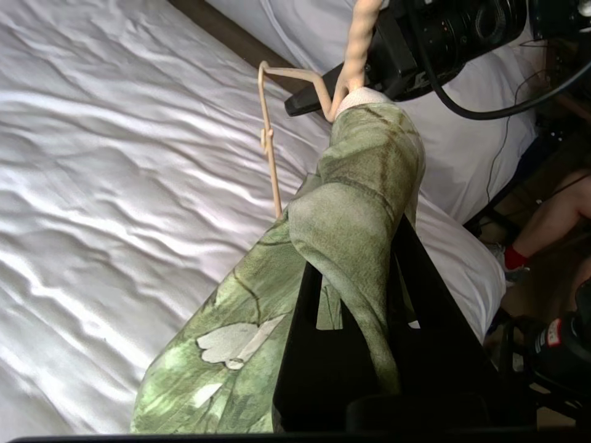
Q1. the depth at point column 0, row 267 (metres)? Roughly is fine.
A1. 0.40 meters.

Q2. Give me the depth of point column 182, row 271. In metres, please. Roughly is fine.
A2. 0.47 meters.

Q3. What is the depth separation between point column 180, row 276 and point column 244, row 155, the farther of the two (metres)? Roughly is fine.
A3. 0.16 meters.

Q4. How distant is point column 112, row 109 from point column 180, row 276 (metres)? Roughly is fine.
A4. 0.28 meters.

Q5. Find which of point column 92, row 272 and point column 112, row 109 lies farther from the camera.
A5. Point column 112, row 109.

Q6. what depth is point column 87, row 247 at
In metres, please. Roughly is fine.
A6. 0.45 meters.

